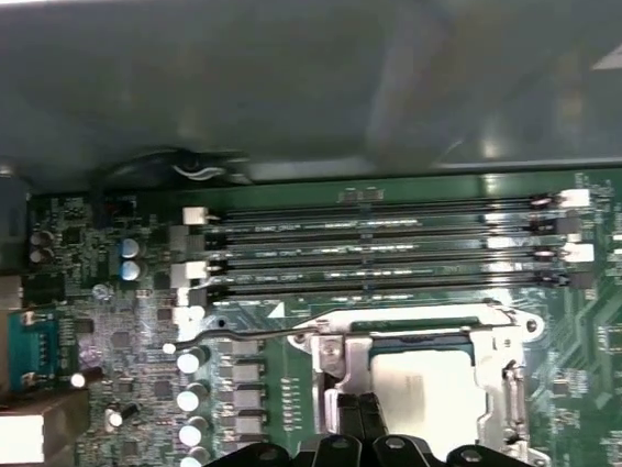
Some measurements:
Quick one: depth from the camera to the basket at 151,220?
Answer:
I don't see any basket in this image.
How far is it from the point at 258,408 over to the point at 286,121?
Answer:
Around 0.116 m.
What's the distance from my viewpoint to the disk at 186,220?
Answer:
The camera can't see the disk from here.
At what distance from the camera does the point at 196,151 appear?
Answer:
It's 0.147 m away.
